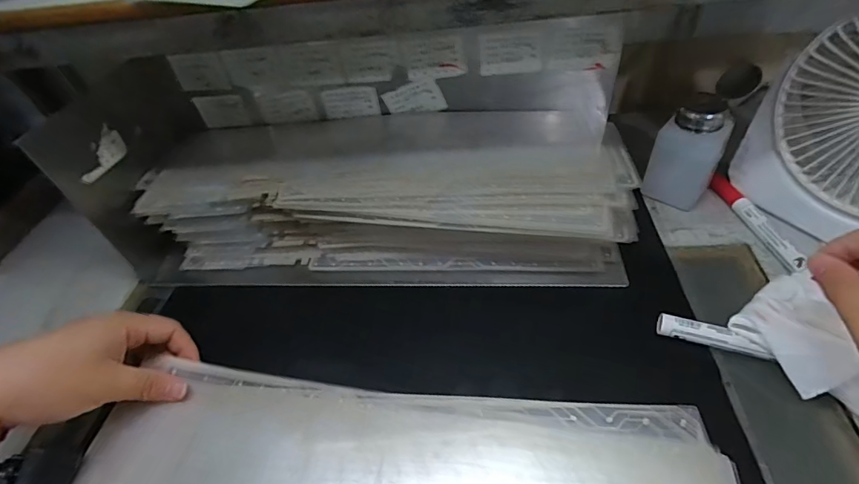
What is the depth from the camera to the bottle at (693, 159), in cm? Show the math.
Edge pixels: (710, 94), (666, 205)
Physical size parallel to the image plane: about 11.3 cm
Apparent size = sqrt((710 - 666)^2 + (205 - 94)^2) = 119 px
Focal length: about 440 px
Distance from the camera = focal length * physical size / apparent size = 440 * 11.3 / 119 = 41.8 cm
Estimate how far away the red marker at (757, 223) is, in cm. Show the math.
Edge pixels: (711, 179), (802, 269)
Physical size parallel to the image plane: about 11.8 cm
Apparent size = sqrt((802 - 711)^2 + (269 - 179)^2) = 128 px
Distance from the camera = focal length * physical size / apparent size = 440 * 11.8 / 128 = 40.6 cm
